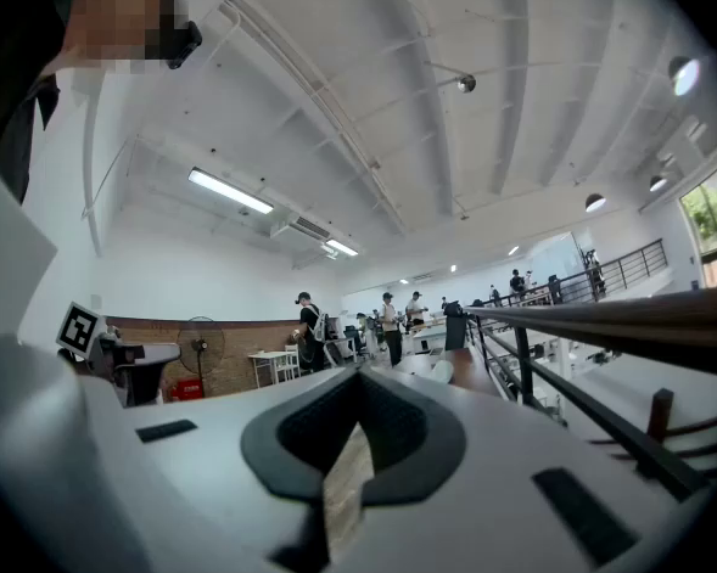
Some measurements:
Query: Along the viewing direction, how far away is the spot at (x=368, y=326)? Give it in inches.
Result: around 202.4 in
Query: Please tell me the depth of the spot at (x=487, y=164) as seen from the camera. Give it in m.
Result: around 2.927 m
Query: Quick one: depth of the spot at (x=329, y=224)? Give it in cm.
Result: around 386.5 cm
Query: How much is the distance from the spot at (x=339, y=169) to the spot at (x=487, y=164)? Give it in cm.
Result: around 315.2 cm
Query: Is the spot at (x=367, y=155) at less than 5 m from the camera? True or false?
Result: true
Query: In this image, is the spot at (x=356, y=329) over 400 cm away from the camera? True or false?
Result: true
